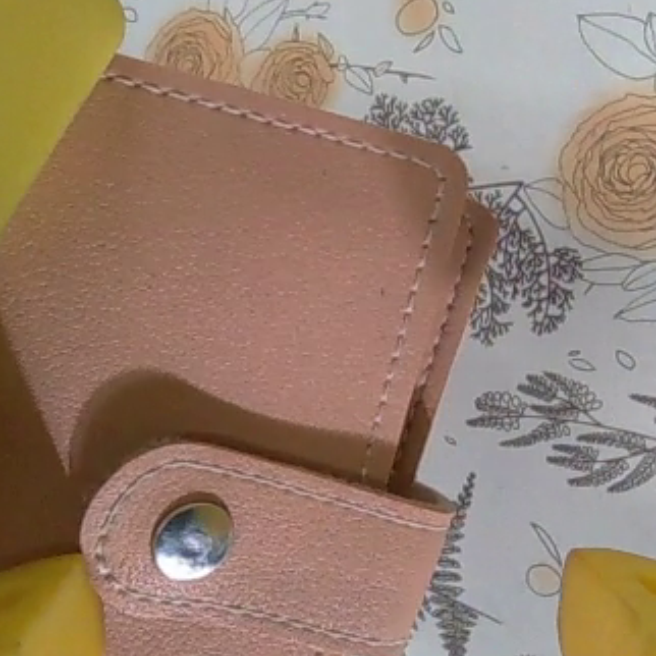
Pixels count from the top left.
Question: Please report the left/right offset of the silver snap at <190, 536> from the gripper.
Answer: 1.5 centimeters left

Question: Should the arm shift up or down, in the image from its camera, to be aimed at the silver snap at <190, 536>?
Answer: Up

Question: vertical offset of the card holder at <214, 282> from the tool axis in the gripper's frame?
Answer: 3.7 centimeters up

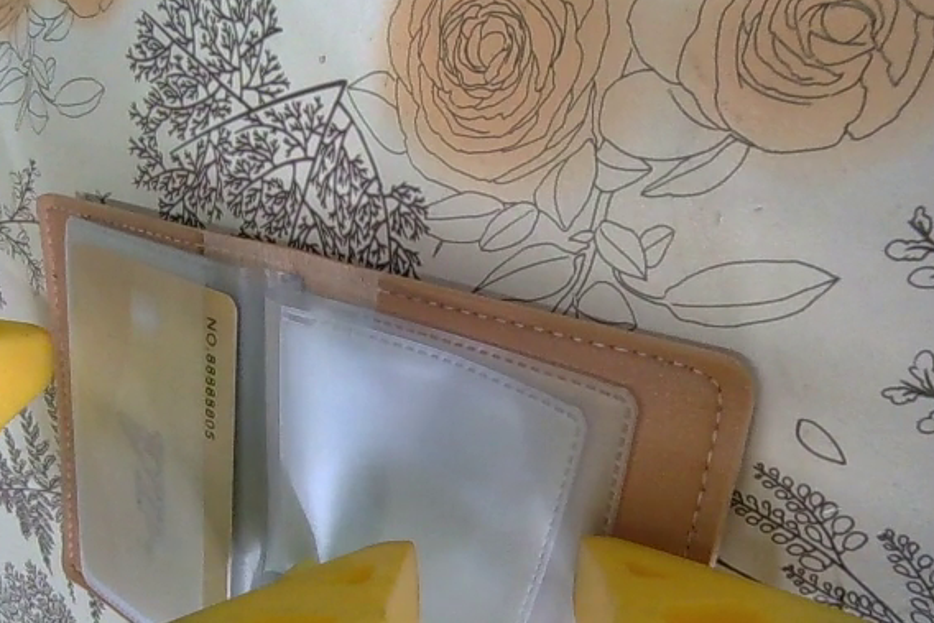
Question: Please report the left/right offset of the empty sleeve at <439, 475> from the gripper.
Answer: 1.0 centimeters left

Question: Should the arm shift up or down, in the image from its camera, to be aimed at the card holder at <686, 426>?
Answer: Up

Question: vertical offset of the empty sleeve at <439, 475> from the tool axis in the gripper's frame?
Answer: 0.5 centimeters up

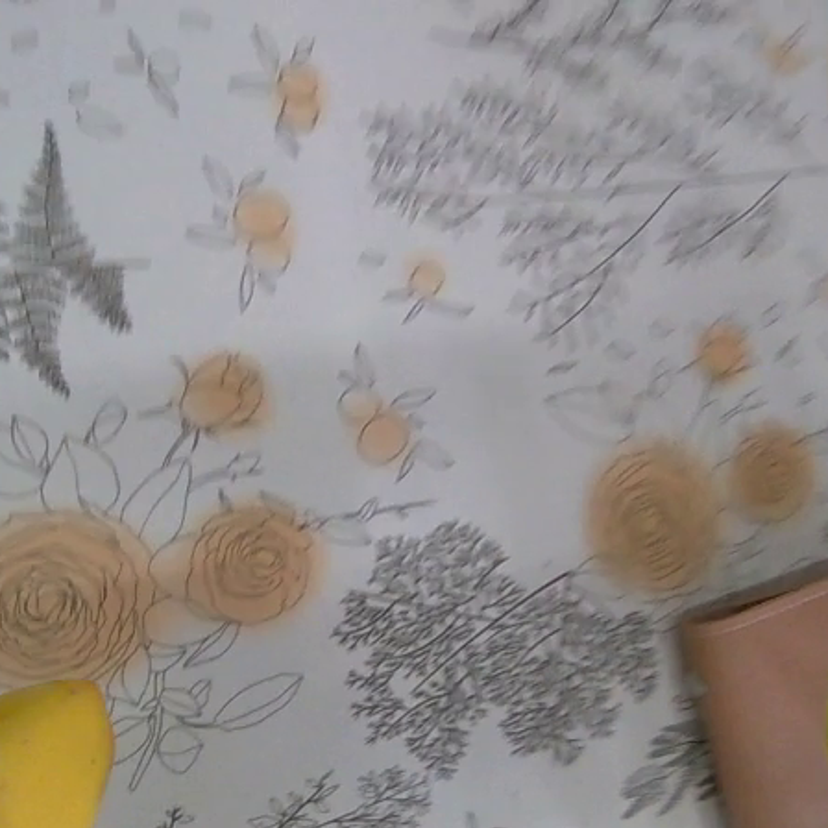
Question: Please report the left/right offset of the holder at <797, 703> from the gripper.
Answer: 8.8 centimeters right

